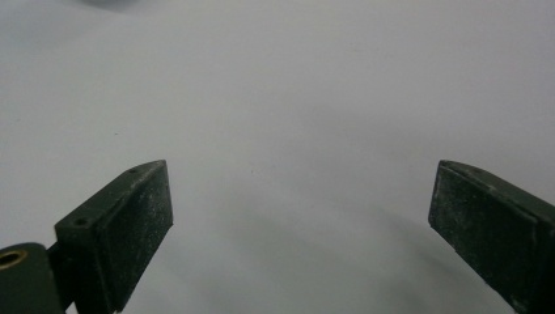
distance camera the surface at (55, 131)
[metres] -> approx. 0.175 meters
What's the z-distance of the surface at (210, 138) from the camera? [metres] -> approx. 0.153 meters
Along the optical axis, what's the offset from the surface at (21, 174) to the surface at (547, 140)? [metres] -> approx. -0.034 meters
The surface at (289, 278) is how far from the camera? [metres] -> approx. 0.108 meters
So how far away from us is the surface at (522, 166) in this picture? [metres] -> approx. 0.120 meters
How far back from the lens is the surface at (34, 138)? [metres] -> approx. 0.174 meters
